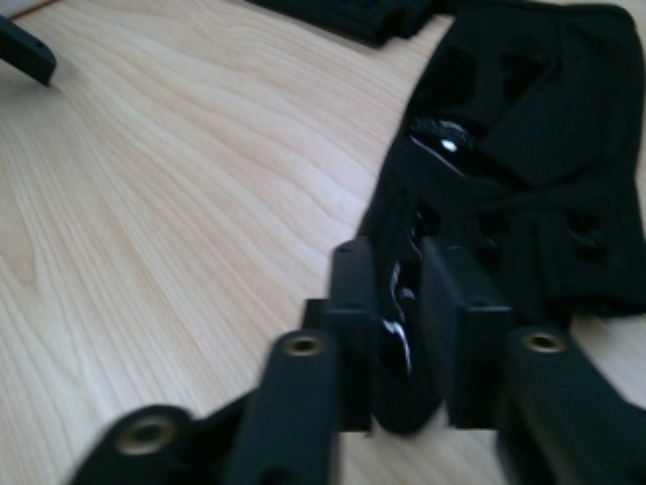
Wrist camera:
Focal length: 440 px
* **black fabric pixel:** [537, 152]
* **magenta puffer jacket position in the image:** no magenta puffer jacket in this image
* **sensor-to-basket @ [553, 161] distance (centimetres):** not in frame
